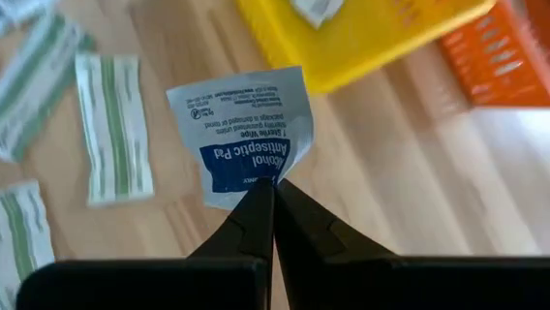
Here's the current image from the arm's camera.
* **the green-striped sachet at x=107, y=74 major axis length (meters):** 0.081
* **the green-striped sachet at x=107, y=74 measured width (meters):** 0.033
* **depth order the small white sachet at x=243, y=112 vs the orange basket at x=495, y=56 - farther:** orange basket
